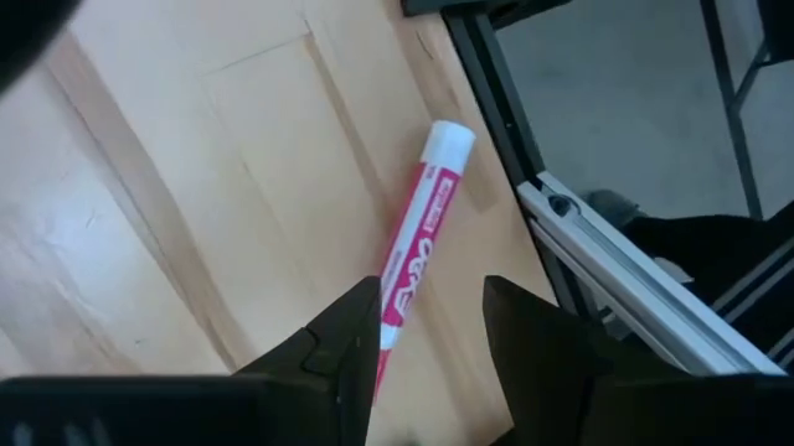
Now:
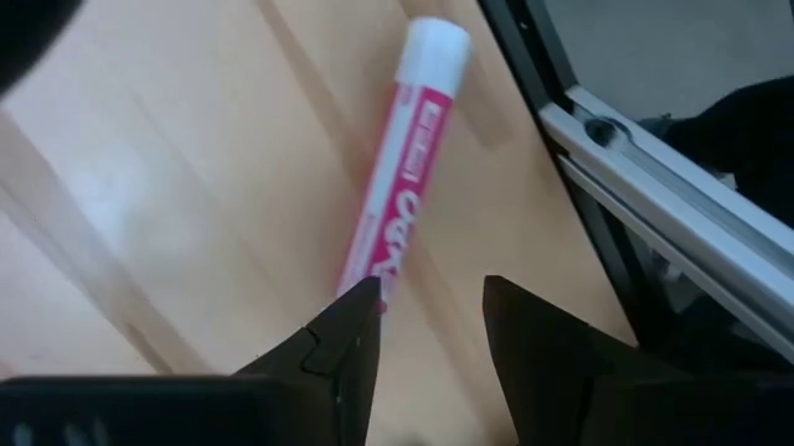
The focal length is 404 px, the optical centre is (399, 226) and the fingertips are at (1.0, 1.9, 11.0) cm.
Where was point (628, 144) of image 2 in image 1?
[578, 216]
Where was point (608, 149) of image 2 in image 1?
[563, 217]
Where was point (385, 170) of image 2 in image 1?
[410, 222]
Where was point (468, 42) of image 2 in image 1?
[473, 140]
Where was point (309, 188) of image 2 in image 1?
[352, 230]
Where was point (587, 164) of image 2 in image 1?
[548, 226]
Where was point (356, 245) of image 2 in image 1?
[386, 274]
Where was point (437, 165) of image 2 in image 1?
[446, 221]
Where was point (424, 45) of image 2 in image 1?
[444, 139]
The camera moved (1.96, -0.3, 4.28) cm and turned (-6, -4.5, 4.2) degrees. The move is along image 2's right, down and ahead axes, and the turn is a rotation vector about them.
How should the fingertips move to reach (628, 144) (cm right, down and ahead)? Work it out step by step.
In image 1: (578, 216)
Lens distortion: small, but the parallax is too slight for a reliable depth
Estimated depth ~ 12.3 cm
Right of the camera = (x - centre x) * depth / focal length = (628 - 399) * 12.3 / 404 = 7.0 cm
Down from the camera = (y - centre y) * depth / focal length = (144 - 226) * 12.3 / 404 = -2.5 cm
From the fingertips = (right, down, depth) - fingertips = (7.0, -2.5, 12.3) - (1.0, 1.9, 11.0) = (6.0, -4.4, 1.3) cm
Would the fingertips close on that exact spot? no
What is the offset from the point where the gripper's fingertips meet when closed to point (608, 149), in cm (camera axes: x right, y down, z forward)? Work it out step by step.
In image 1: (563, 217)
Lens distortion: small, but the parallax is too slight for a reliable depth
Estimated depth ~ 12.4 cm
Right of the camera = (x - centre x) * depth / focal length = (608 - 399) * 12.4 / 404 = 6.4 cm
Down from the camera = (y - centre y) * depth / focal length = (149 - 226) * 12.4 / 404 = -2.4 cm
From the fingertips = (right, down, depth) - fingertips = (6.4, -2.4, 12.4) - (1.0, 1.9, 11.0) = (5.4, -4.3, 1.4) cm
Would the fingertips close on that exact spot? no
